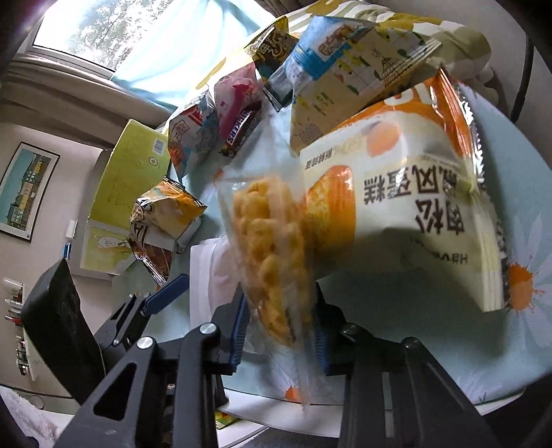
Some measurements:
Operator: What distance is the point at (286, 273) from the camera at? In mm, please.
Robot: Roughly 79 mm from the viewpoint.
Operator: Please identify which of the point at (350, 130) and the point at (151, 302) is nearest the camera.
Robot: I'd say the point at (350, 130).
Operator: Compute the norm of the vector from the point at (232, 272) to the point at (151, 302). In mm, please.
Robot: They're about 89 mm apart.
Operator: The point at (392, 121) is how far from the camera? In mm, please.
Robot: It's roughly 64 mm from the lens.
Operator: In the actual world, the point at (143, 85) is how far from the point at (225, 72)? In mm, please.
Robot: ~857 mm
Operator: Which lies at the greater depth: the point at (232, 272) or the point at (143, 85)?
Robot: The farther one is the point at (143, 85).
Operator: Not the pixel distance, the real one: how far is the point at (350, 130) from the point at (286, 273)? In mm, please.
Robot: That's roughly 67 mm.
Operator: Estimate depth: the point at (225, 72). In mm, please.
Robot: That's 770 mm.
